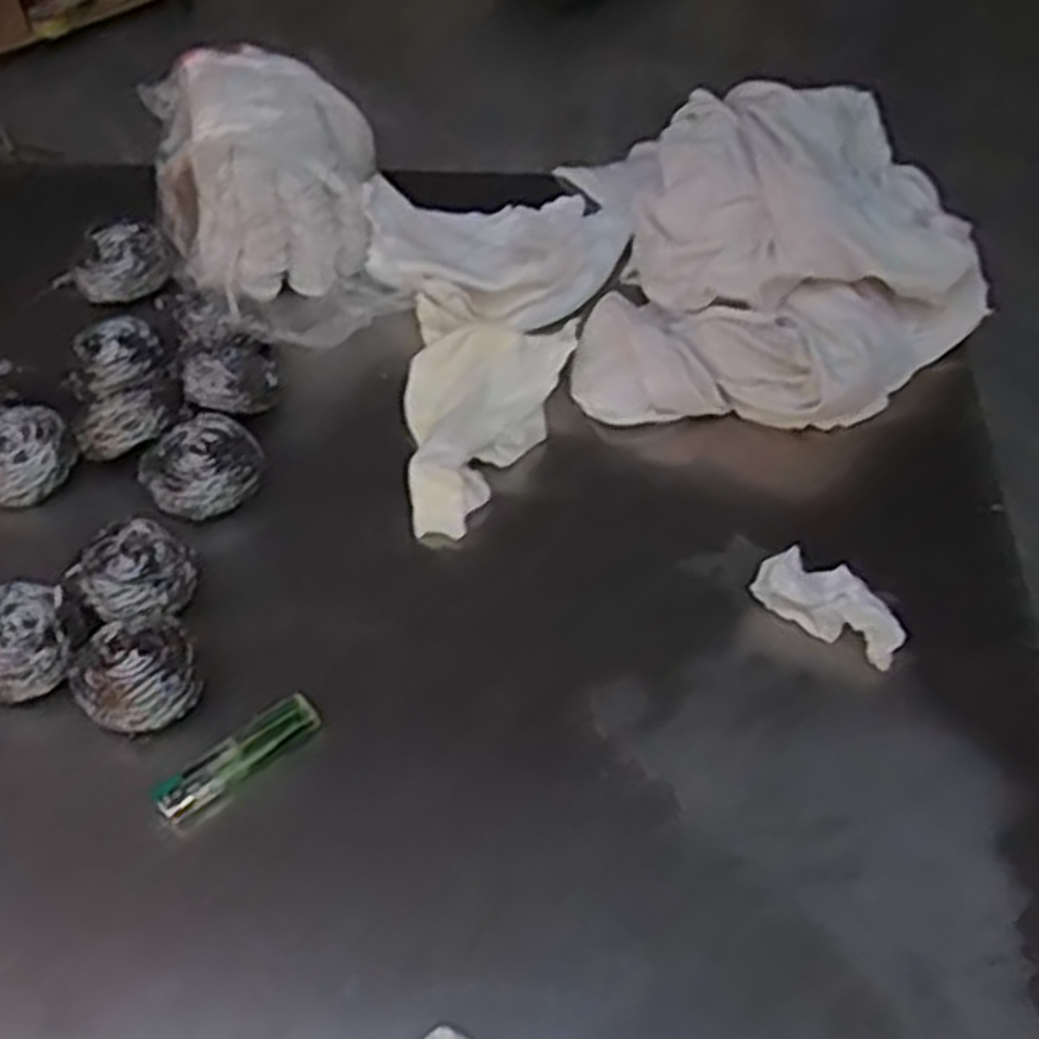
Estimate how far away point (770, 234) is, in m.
0.730
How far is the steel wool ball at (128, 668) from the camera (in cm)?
58.8
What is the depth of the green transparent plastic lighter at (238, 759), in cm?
56.7
